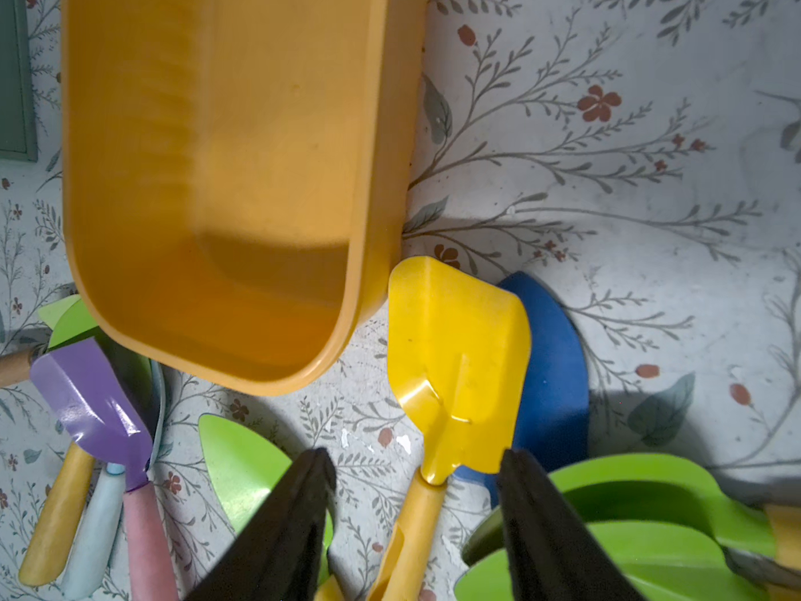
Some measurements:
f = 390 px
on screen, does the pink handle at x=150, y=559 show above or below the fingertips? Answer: Below.
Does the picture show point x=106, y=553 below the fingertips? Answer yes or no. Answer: Yes.
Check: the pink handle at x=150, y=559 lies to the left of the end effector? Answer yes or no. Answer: Yes.
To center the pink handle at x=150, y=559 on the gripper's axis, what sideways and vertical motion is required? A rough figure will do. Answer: Left: 18 cm, down: 20 cm.
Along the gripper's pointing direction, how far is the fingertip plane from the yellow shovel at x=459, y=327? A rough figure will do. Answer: Approx. 8 cm.
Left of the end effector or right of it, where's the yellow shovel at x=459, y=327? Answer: Right.
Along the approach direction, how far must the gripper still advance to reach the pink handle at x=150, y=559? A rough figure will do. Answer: Approx. 8 cm.
